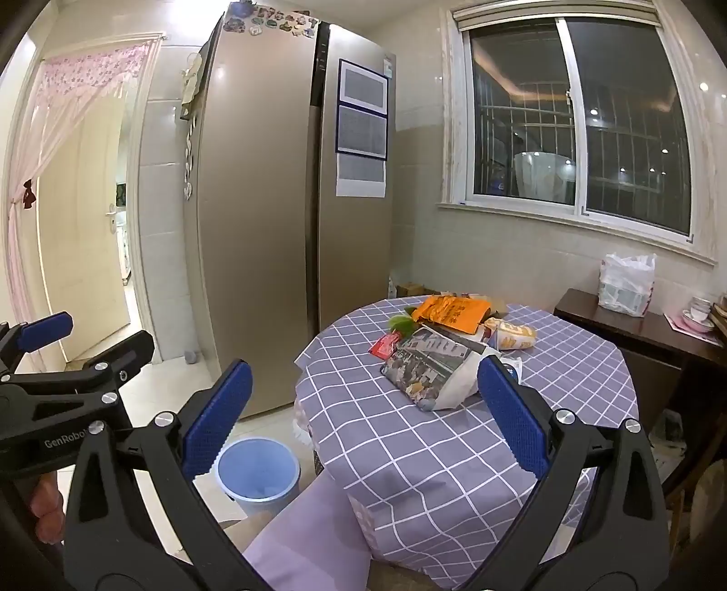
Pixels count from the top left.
A string stretched from the spot at (480, 106) to the spot at (517, 448) would measure 1.87 metres.
The spot at (437, 138) appears at a camera distance of 1.50 metres.
Of the spot at (517, 448) and the spot at (491, 277), the lower depth value goes to the spot at (517, 448).
